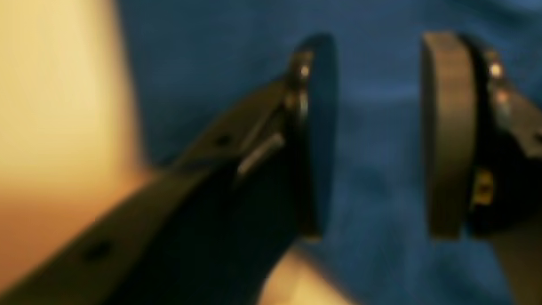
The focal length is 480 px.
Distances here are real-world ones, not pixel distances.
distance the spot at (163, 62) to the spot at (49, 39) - 2.1in.
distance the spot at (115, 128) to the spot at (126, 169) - 0.7in.
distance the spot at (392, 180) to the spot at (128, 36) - 5.0in.
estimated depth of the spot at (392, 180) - 7.4in.
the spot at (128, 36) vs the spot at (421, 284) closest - The spot at (421, 284).
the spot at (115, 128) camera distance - 8.6in.
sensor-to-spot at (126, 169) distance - 8.5in.
